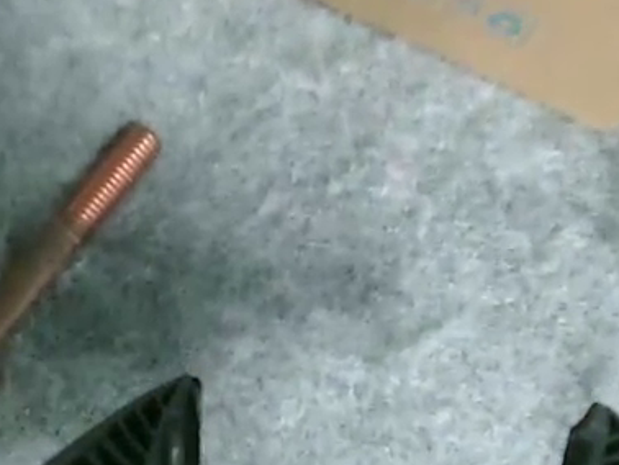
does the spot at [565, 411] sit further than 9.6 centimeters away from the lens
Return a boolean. True
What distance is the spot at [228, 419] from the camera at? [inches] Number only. 6.4
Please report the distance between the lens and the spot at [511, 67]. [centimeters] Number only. 18.0
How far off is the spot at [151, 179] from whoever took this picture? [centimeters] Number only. 17.2
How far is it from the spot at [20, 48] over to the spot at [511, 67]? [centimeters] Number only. 11.6
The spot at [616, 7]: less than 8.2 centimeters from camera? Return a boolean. False
